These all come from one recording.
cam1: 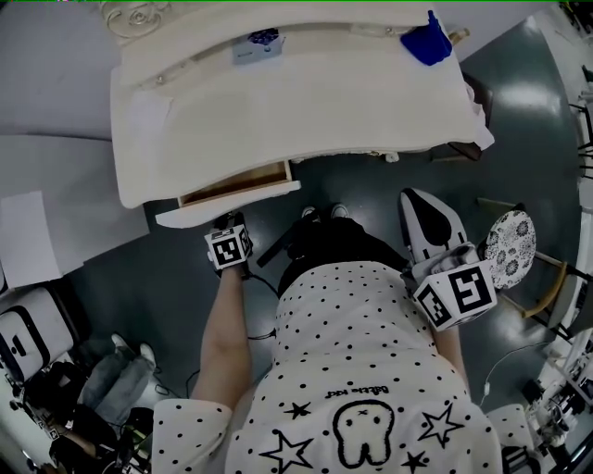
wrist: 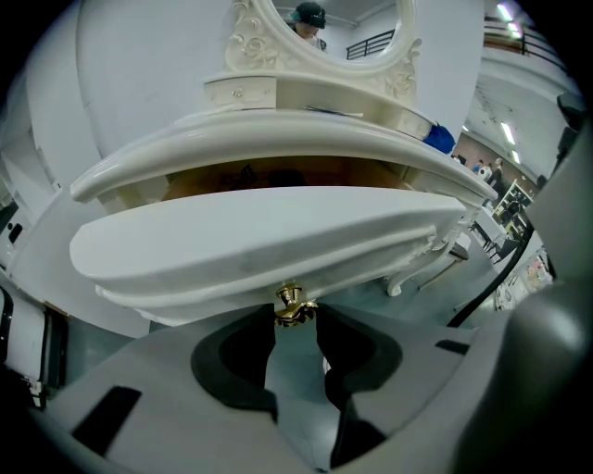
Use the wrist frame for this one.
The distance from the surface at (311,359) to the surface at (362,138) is 0.81 m.
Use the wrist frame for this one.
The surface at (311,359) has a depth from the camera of 0.55 m.
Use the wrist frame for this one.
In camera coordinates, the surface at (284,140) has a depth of 0.09 m.
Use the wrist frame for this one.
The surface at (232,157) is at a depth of 0.09 m.
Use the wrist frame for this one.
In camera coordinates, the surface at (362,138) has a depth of 0.10 m.
